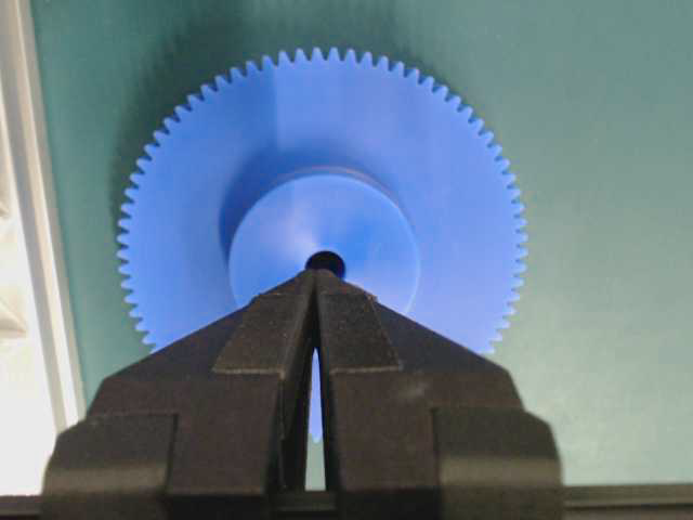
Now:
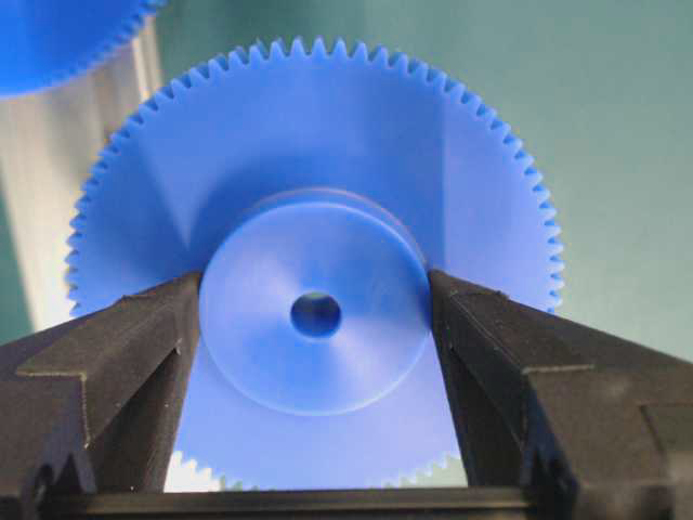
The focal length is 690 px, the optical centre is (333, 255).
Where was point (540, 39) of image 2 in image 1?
[543, 23]
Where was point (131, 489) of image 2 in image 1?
on the gripper
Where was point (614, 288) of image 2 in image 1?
[628, 353]
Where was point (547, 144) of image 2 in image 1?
[547, 164]
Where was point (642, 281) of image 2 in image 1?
[664, 344]
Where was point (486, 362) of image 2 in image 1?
on the gripper
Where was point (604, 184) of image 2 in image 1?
[620, 219]
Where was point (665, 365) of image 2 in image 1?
on the gripper
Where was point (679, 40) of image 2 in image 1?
out of view
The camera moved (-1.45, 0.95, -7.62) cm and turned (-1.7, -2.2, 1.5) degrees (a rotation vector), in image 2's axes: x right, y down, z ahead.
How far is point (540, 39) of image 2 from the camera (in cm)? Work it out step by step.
In image 1: (543, 23)
Lens distortion: small
Corrected for the turn = (543, 23) rotated by (1.7, 2.2, -1.5) degrees = (568, -9)
Shift in y = -9 - 39 = -48 px
Pixels from centre = -9 - 255 = -264 px
Depth = (focal length * move down - pixels from centre * move ahead) / shift = (690 * 0.95 - (-264) * (-7.62)) / (-48) = (655.5 - 2011.68) / (-48) = -1356.18 / (-48) = 28.3 cm
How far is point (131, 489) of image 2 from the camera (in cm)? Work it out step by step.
In image 1: it moves with the camera, so can't triangulate
Estimated depth ~ 12.2 cm
